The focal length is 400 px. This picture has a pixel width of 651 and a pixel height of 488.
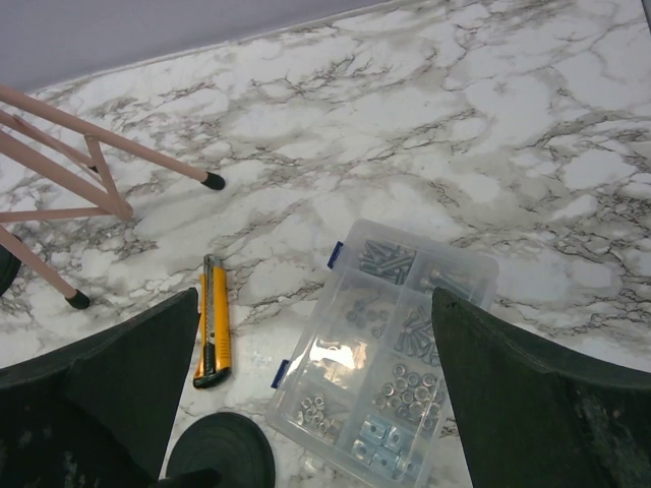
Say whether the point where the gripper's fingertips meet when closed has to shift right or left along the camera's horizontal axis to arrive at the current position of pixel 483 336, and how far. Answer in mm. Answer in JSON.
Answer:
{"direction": "right", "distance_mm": 44}

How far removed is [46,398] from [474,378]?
0.095m

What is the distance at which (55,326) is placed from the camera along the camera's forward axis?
0.505m

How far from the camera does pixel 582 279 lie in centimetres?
33.9

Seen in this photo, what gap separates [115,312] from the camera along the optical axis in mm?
484

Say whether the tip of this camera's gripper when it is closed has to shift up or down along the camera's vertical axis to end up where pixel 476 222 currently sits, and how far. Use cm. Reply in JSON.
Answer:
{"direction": "up", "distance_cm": 4.4}

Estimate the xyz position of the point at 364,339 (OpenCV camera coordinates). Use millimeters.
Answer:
(33, 86, 372)

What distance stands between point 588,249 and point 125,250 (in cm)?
51.9

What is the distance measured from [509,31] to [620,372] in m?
0.494

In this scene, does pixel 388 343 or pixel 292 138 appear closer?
pixel 388 343

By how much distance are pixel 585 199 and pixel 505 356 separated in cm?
34.5

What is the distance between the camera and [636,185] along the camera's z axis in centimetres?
35.2

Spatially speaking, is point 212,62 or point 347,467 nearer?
point 347,467

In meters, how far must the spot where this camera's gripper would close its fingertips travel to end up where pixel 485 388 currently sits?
0.070

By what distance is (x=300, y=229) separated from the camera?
0.444 metres

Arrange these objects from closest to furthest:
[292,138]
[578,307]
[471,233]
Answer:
[578,307] < [471,233] < [292,138]

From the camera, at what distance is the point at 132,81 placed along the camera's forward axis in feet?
2.121

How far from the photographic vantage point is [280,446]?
14.46 inches

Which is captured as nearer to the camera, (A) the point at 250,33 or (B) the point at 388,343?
(B) the point at 388,343

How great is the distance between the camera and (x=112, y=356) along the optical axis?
3.57 inches

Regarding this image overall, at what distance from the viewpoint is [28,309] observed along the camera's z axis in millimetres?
532

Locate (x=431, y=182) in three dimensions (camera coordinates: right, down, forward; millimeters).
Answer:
(107, -67, 416)

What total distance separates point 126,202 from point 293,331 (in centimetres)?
28.3

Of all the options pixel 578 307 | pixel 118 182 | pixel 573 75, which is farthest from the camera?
pixel 118 182

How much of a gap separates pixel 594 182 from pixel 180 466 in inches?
18.46

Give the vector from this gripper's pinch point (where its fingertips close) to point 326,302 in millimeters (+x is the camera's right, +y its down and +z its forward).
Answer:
(3, 34, 236)

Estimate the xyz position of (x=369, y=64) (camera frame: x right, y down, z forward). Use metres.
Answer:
(0.052, -0.230, 0.501)
